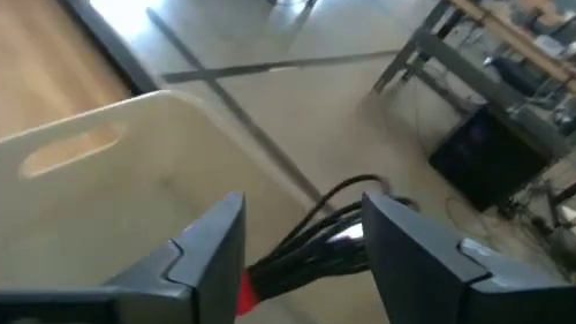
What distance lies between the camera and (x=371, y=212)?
0.10 metres

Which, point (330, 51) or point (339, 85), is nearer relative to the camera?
point (339, 85)

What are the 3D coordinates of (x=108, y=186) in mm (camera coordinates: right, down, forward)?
(-112, 15, 229)

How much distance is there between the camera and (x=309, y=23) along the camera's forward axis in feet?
9.80

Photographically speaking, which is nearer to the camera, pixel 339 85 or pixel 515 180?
pixel 515 180

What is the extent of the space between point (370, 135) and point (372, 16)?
2.08 m

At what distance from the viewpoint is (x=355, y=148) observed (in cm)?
205.8

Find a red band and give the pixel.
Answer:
[245, 286]

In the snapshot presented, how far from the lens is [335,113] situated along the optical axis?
2.22 metres

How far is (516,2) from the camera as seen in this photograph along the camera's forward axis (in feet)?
8.58

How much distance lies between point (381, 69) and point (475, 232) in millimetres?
1507

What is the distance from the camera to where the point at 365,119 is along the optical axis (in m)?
2.34

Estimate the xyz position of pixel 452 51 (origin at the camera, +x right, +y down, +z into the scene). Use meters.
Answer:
(1.011, -0.682, 2.296)

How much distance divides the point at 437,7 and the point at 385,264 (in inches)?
102.54

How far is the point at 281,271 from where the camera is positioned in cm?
18.5

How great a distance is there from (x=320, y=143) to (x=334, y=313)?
1.73 metres

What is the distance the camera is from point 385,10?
3881 millimetres

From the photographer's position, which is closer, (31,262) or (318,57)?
(31,262)
